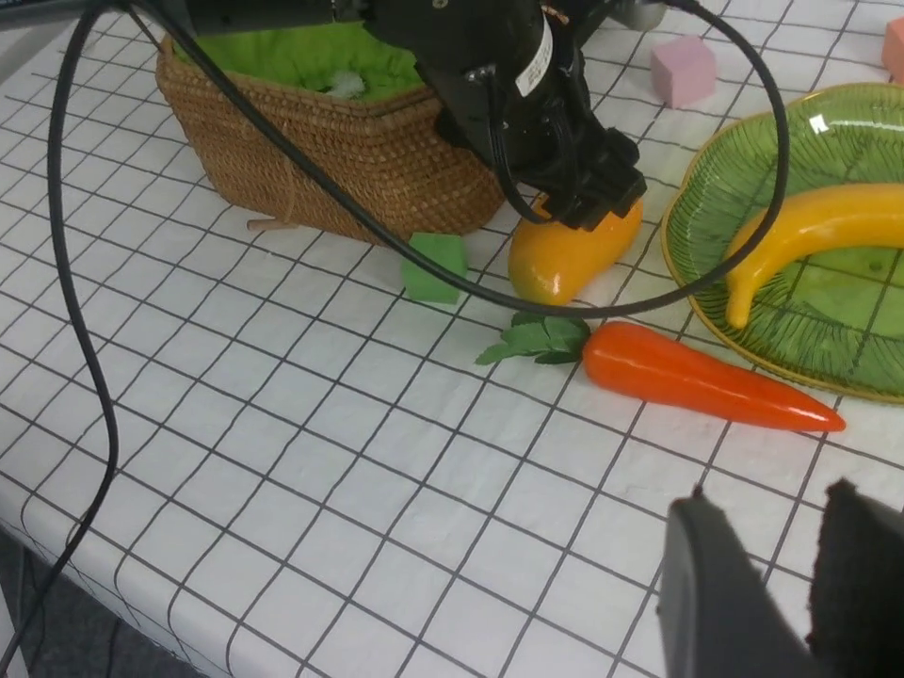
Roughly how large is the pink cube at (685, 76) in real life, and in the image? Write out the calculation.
Physical size ≈ 5.2 cm
Endpoints: (672, 39), (694, 101)
Size in the image = √((694 − 672)² + (101 − 39)²) = 66 px
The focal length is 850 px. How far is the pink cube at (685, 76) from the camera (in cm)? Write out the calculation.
Depth = focal length × physical size ÷ size in the image = 850 × 5.2 ÷ 66 = 67.0 cm
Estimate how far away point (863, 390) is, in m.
0.473
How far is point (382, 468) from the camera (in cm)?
52.7
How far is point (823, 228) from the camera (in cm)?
51.3
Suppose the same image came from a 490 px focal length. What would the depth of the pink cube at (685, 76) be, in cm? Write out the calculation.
Depth = focal length × physical size ÷ size in the image = 490 × 5.2 ÷ 66 = 38.6 cm
